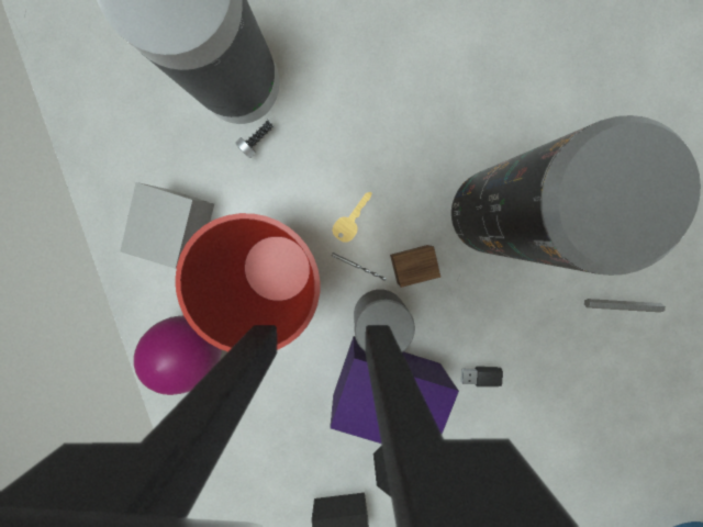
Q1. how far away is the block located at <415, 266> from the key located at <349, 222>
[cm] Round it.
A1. 6 centimeters

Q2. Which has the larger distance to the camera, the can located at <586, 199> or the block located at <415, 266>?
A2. the block

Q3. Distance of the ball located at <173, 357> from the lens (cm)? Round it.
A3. 20 centimeters

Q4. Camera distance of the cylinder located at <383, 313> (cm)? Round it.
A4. 21 centimeters

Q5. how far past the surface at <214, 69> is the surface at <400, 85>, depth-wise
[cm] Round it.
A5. 7 centimeters

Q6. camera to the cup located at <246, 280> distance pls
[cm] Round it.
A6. 24 centimeters

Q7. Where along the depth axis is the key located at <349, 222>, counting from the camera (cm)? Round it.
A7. 24 centimeters

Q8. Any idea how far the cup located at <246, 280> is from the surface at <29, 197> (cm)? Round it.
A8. 129 centimeters

